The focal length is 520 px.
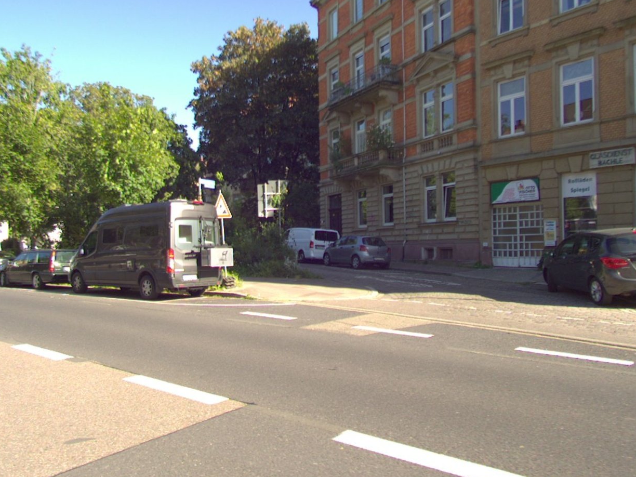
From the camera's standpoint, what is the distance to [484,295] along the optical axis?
12.7m

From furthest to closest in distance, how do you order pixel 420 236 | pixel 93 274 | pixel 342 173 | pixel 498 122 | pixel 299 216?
pixel 299 216 > pixel 342 173 > pixel 420 236 > pixel 498 122 > pixel 93 274

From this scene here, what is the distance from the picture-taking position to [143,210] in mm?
14174

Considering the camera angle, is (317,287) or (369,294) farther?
(317,287)

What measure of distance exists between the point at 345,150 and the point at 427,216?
765 centimetres

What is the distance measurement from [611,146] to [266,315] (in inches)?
549

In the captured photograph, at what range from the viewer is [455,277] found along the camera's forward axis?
17.1 metres

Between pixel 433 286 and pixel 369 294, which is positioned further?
pixel 433 286

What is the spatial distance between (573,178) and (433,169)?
20.1 feet

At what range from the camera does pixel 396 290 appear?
14750 mm

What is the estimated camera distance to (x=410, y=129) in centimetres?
2521

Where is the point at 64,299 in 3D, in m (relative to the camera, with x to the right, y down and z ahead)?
(-6.63, 1.54, 13.02)

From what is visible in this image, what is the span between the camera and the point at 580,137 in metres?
18.8

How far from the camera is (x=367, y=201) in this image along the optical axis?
28.6 m

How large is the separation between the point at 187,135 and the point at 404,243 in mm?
15383

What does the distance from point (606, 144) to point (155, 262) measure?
1502 cm

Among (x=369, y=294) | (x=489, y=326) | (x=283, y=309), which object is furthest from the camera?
(x=369, y=294)

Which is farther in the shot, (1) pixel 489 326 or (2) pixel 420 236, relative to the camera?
(2) pixel 420 236

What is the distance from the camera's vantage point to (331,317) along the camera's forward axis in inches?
384

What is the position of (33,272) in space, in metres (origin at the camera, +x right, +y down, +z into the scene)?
(-10.23, 1.20, 17.78)

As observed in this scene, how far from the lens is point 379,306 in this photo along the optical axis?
11.7 metres

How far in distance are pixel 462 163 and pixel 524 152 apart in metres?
2.72

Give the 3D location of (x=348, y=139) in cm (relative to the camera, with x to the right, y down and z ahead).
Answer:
(170, -548, 2991)
